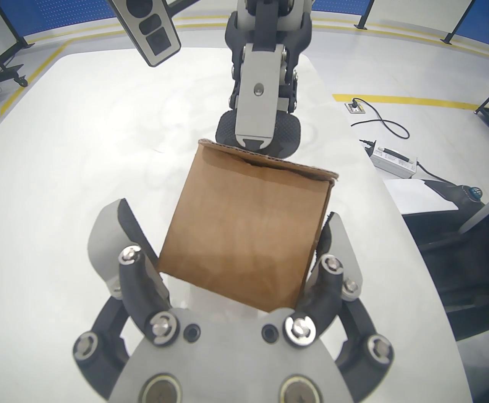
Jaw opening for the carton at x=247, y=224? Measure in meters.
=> The carton at x=247, y=224 is roughly 0.084 m across.
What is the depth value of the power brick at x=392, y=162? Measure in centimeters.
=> The distance between the lens and the power brick at x=392, y=162 is 95.9 cm.
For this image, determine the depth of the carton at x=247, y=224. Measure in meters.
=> Seen from the camera, the carton at x=247, y=224 lies at a depth of 0.105 m.
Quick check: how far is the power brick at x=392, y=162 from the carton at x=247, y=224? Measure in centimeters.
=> From the power brick at x=392, y=162 to the carton at x=247, y=224 it is 124.0 cm.
